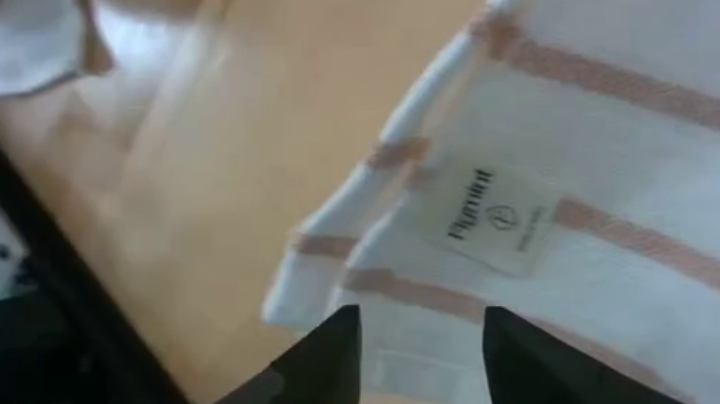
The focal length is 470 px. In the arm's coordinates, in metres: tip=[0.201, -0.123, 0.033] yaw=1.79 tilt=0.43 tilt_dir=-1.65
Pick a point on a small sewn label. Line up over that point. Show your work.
Small sewn label: at (500, 217)
Spot straight below the gripper: (463, 281)
Gap right in the picture ≈ 0.011 m
Gap up in the picture ≈ 0.020 m
Picture right, in the arm's axes = (cos(yaw), sin(yaw)) = (cos(1.79), sin(1.79)) = (-0.217, 0.976)
Picture up, in the arm's axes = (-sin(yaw), cos(yaw)) = (-0.976, -0.217)
Move = gap right × picture right + gap up × picture up = 0.011 × (-0.217, 0.976) + 0.020 × (-0.976, -0.217) = (-0.022, 0.006) m
Target = tip + move = (0.201, -0.123) + (-0.022, 0.006) = (0.179, -0.117) m
Distance to move = √((-0.022)² + 0.006²) = 0.023 m
Already lined up (within 0.02 m)? 0.023 ≥ 0.02, so no
